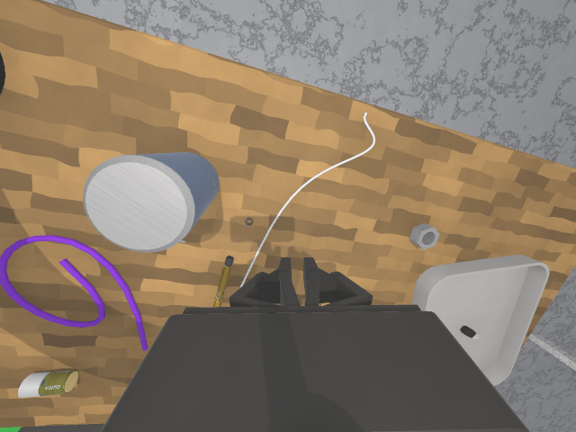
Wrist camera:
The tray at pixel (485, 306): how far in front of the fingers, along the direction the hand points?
To be level with the tray at pixel (485, 306), the gripper must still advance 0.151m.
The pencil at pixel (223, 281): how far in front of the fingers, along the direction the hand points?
To be level with the pencil at pixel (223, 281), the gripper must still advance 0.091m.
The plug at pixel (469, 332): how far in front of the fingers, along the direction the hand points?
To be level with the plug at pixel (469, 332), the gripper must still advance 0.129m.
